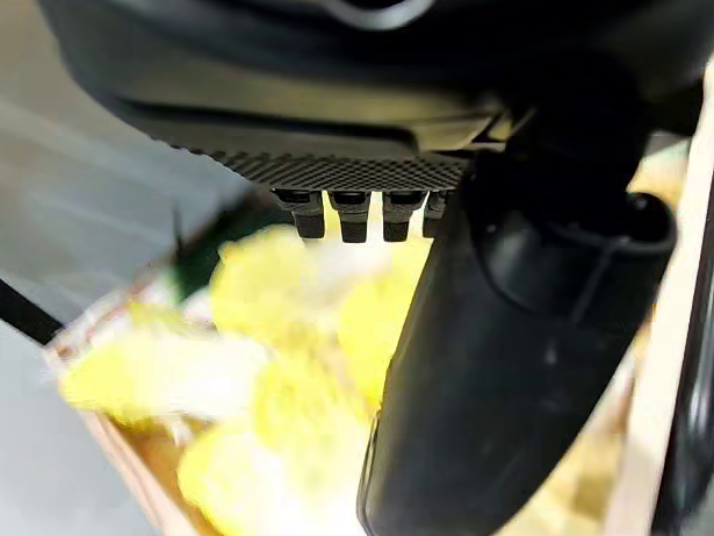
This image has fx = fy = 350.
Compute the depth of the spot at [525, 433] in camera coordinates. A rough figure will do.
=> 6 centimeters
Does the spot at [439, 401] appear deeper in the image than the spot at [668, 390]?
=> Nope
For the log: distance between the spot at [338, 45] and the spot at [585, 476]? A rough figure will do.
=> 22 centimeters
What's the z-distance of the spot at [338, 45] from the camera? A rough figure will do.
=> 5 centimeters
